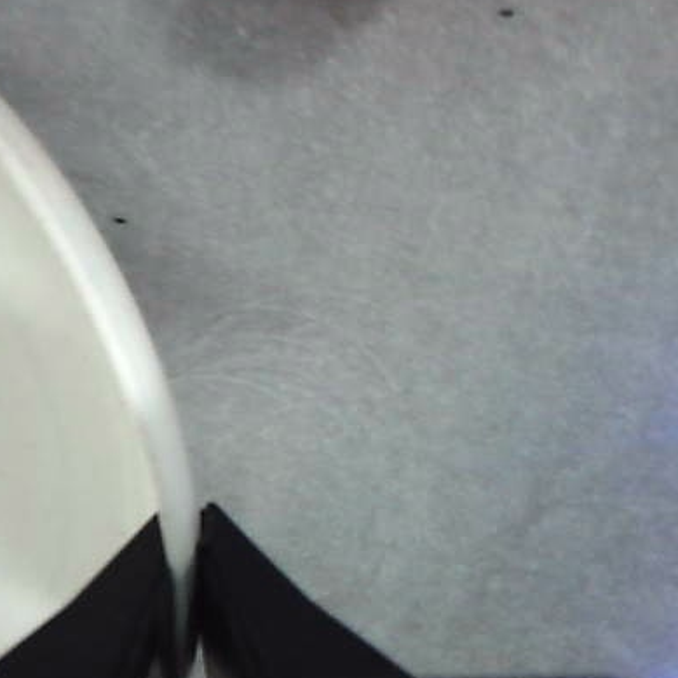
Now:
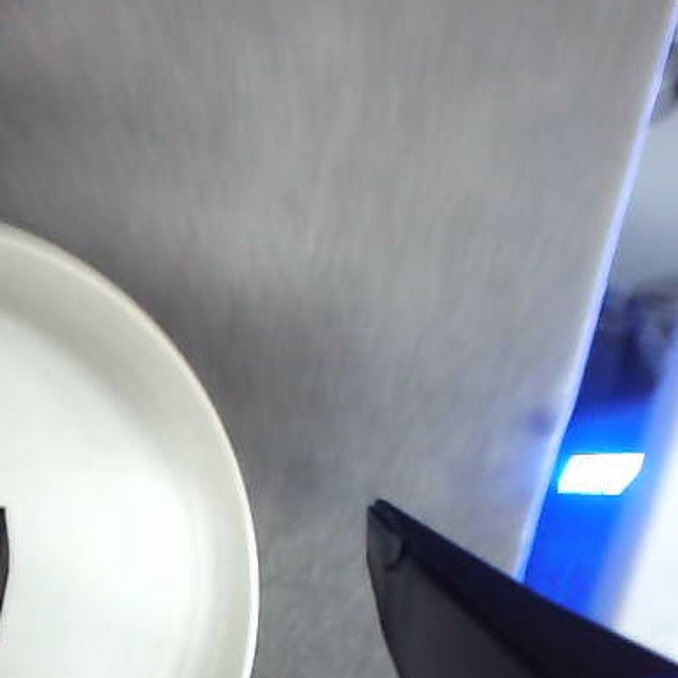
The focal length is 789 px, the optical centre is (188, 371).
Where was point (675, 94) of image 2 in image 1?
out of view
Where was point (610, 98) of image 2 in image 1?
out of view
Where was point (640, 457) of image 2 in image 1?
out of view
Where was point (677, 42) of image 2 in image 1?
out of view
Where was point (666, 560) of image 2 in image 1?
out of view
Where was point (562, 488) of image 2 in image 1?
out of view
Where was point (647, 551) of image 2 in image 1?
out of view
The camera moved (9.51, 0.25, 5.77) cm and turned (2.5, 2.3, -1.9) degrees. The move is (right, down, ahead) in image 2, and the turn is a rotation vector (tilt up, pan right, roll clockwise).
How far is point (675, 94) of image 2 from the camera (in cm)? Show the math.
Match in image 1: out of view, so can't triangulate
Depth by eye ≈ 23.5 cm
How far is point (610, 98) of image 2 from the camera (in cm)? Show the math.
Match in image 1: out of view, so can't triangulate
Depth by eye ≈ 23.2 cm
